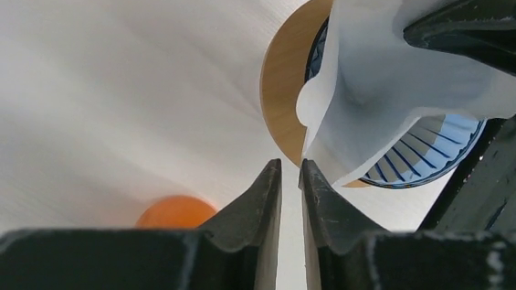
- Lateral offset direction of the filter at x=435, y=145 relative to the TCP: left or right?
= right
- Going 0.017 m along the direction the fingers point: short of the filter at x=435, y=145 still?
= yep
